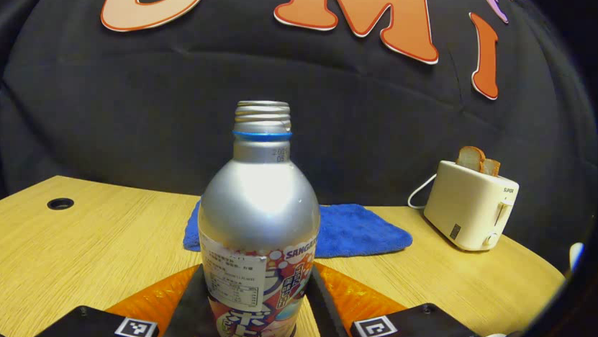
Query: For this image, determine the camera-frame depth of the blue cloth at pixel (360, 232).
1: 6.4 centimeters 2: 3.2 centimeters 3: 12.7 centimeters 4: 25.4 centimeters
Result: 4
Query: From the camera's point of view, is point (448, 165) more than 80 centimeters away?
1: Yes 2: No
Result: 2
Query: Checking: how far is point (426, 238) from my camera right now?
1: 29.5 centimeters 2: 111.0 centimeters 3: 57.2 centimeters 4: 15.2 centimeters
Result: 1
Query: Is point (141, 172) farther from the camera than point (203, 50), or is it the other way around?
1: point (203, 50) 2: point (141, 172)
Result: 2
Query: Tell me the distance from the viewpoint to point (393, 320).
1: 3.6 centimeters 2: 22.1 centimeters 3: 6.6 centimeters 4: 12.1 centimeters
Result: 3
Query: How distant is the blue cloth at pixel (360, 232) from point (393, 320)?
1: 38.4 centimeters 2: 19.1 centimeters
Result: 2
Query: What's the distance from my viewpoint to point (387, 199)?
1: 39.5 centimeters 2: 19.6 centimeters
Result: 1
